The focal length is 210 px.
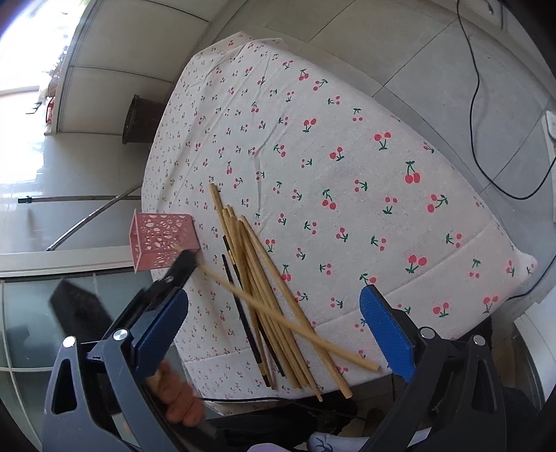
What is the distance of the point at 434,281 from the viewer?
12.2 centimetres

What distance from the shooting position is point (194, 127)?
0.324m

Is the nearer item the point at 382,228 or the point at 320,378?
the point at 382,228

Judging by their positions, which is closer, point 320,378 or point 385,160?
point 385,160

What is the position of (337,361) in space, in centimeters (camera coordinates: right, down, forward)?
(6.3, 13.0, 17.7)

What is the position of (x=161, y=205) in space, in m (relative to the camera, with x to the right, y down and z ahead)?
(-0.260, -0.056, 0.444)

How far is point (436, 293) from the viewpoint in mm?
120

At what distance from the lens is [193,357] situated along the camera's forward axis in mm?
400

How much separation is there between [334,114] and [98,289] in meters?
0.676

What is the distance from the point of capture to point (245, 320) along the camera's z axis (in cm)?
26.5

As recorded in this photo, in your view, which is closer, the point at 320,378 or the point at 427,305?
the point at 427,305

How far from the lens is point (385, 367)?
0.474 feet

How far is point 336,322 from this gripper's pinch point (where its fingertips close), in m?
0.089

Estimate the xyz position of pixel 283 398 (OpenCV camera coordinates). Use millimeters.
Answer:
(13, 232, 229)

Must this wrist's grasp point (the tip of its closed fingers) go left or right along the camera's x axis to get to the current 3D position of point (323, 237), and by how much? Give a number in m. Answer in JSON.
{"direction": "right", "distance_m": 0.043}

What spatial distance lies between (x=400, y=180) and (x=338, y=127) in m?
0.072

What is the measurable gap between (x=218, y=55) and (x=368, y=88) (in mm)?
323

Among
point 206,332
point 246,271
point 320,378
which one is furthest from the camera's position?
point 206,332

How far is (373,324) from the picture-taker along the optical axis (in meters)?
0.091

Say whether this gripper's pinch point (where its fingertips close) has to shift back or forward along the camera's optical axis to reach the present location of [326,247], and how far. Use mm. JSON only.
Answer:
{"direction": "forward", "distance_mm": 56}

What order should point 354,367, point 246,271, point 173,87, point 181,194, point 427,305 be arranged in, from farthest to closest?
point 173,87 > point 181,194 > point 246,271 > point 354,367 > point 427,305

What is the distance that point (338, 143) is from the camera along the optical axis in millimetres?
170

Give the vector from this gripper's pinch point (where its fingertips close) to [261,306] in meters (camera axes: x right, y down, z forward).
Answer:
(-0.016, 0.051, 0.106)

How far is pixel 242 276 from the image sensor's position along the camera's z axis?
252mm

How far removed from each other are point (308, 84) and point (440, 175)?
0.155m

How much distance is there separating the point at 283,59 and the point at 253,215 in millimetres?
201

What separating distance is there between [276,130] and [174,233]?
0.216 m
